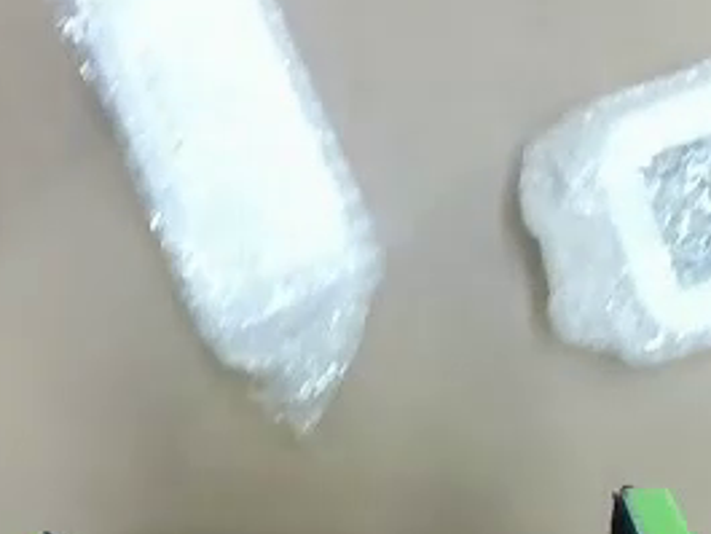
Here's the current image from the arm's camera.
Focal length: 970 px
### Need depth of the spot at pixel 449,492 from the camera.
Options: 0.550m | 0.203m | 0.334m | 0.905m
0.334m

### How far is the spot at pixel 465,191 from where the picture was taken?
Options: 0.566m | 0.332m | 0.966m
0.332m

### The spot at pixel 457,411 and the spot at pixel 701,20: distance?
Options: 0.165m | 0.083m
0.165m

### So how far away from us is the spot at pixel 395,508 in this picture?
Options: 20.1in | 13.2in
13.2in

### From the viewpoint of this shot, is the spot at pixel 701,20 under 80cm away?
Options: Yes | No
Yes

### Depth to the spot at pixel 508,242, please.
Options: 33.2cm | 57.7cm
33.2cm

